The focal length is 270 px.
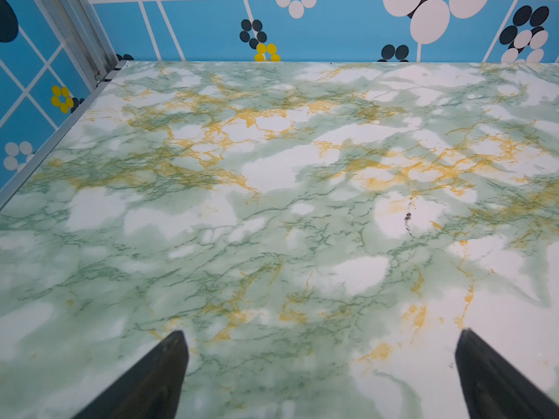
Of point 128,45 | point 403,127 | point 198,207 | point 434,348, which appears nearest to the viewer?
point 434,348

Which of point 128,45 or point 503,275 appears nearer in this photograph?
point 503,275

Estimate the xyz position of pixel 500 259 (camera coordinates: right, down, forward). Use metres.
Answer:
(0.160, 0.034, 0.180)

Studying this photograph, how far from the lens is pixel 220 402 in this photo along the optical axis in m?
0.156

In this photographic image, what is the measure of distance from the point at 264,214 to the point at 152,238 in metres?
0.083

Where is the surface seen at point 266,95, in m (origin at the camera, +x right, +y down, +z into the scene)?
(-0.013, -0.128, 0.323)

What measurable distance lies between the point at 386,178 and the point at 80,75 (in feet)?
1.414

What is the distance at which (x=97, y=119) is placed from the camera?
31.2 centimetres

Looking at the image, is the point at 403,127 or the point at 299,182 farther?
the point at 403,127

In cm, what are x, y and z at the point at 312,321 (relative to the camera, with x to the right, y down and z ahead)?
(2.2, 6.4, 17.3)

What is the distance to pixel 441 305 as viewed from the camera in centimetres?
16.8

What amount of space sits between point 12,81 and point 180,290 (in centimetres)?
31.4

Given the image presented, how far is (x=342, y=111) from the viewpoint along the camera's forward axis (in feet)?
0.973

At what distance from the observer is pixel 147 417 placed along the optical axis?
0.091 metres

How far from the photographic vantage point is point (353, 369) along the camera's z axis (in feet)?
0.512

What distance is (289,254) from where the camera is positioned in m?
0.201

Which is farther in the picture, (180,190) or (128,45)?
(128,45)

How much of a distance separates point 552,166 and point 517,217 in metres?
0.085

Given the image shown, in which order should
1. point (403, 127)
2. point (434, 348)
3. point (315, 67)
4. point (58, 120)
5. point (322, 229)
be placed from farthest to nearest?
1. point (58, 120)
2. point (315, 67)
3. point (403, 127)
4. point (322, 229)
5. point (434, 348)

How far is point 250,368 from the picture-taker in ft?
0.535

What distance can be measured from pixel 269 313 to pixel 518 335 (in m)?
0.153

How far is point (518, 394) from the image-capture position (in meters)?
0.061

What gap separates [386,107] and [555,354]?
244mm
